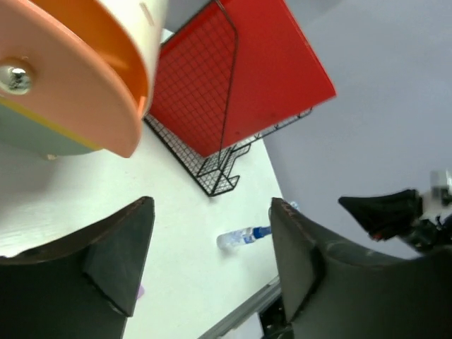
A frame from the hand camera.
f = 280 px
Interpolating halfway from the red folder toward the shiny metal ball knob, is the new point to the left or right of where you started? left
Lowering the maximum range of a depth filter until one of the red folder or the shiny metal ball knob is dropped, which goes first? the red folder
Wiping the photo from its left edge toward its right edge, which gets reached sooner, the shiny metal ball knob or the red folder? the shiny metal ball knob
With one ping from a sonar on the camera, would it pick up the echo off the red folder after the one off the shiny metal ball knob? yes
